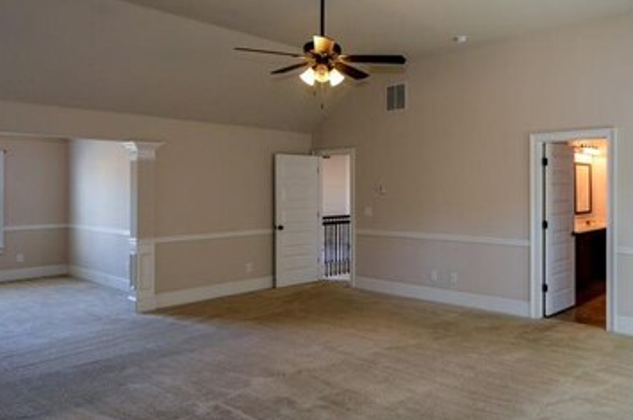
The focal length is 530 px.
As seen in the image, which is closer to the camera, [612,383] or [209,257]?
[612,383]

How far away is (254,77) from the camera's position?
22.6 feet

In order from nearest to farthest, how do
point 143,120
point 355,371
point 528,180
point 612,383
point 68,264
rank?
1. point 612,383
2. point 355,371
3. point 528,180
4. point 143,120
5. point 68,264

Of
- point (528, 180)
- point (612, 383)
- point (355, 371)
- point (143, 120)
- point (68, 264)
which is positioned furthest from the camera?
point (68, 264)

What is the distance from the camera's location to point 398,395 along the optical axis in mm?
4016

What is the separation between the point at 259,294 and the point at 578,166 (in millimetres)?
4966

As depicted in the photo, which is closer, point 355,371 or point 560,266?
point 355,371

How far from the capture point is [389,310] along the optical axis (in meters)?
6.54

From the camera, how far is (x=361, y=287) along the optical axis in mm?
7861

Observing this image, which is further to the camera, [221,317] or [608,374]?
[221,317]

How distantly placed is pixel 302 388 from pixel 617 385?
2.42m

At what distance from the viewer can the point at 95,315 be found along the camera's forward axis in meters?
7.10

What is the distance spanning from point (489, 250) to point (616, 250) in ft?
5.07

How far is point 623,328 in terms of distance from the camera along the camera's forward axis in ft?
16.5

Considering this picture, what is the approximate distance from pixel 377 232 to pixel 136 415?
4.25m

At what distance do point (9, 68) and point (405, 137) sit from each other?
4.39m

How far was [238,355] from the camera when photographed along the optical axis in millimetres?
5228

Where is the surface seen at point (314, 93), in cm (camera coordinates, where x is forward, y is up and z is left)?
(766, 170, -1)

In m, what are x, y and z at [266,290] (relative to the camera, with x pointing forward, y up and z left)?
(8.11, -1.14, 0.65)

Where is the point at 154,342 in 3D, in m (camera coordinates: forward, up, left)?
(5.80, -1.28, 1.53)

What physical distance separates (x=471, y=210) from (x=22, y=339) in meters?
5.00

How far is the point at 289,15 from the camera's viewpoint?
5.22m

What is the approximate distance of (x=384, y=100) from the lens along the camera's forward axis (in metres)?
7.32
